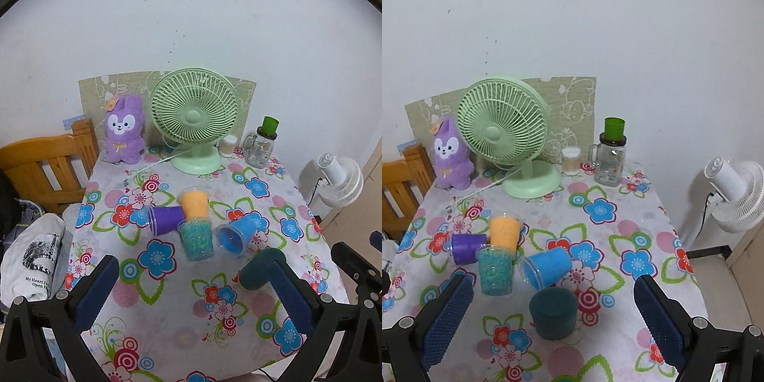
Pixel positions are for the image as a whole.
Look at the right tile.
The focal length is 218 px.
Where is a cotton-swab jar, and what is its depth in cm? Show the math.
Pixel: (571, 160)
Edges: (571, 147), (571, 175)
Apparent span = 175 − 147 = 28 px
Real span ≈ 8.6 cm
Depth = focal length × real span / apparent span = 218 × 8.6 / 28 = 67.0 cm
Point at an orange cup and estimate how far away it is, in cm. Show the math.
Pixel: (503, 232)
Edges: (489, 231), (519, 238)
Apparent span = √((519 − 489)² + (238 − 231)²) = 31 px
Real span ≈ 6.3 cm
Depth = focal length × real span / apparent span = 218 × 6.3 / 31 = 44.3 cm
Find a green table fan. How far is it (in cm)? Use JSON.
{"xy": [512, 141], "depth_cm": 42.6}
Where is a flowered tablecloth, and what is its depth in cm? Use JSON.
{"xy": [625, 257], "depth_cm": 43.4}
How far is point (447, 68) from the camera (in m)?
0.46
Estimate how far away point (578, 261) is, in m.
0.44
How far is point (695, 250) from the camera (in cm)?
117.8
